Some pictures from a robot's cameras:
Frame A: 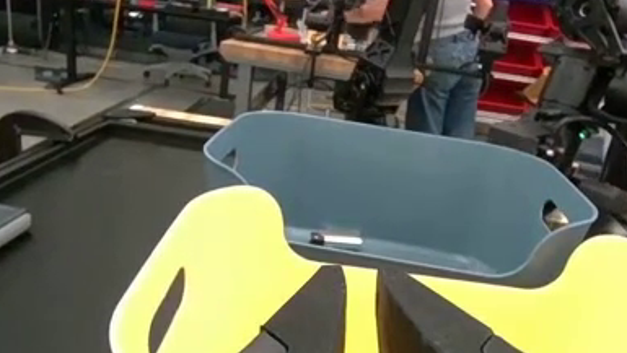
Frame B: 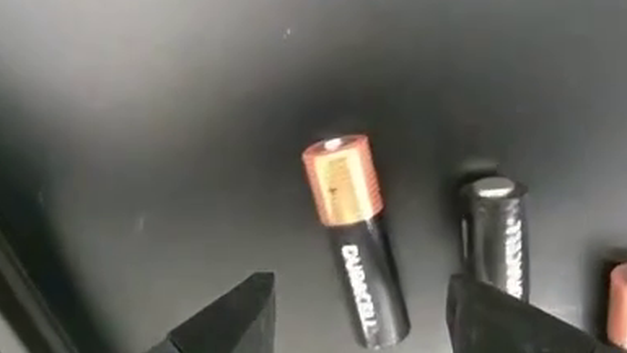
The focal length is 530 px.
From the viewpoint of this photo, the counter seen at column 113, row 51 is 11.9 centimeters away.
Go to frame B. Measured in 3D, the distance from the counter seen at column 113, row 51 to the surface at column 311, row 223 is 6.1 centimeters.
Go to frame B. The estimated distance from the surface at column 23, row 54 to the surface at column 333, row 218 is 8.0 centimeters.
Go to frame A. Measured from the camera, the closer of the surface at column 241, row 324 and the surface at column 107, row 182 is the surface at column 241, row 324.
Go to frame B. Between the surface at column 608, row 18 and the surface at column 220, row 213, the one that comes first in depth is the surface at column 608, row 18.
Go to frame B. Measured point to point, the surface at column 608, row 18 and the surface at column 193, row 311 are 12.2 centimeters apart.
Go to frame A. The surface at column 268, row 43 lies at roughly 199.6 centimeters from the camera.
